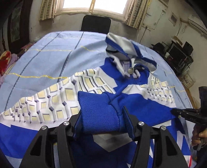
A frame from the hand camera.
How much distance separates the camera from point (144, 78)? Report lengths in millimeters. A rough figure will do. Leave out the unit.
232
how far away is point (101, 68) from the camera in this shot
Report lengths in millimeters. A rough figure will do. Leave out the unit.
214
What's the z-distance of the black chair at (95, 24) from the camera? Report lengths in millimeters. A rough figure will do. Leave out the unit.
913
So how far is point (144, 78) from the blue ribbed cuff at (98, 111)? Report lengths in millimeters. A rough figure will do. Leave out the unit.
192
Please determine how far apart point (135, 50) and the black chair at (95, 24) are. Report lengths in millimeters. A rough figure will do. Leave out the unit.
1091
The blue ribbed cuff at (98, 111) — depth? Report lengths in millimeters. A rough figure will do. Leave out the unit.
118
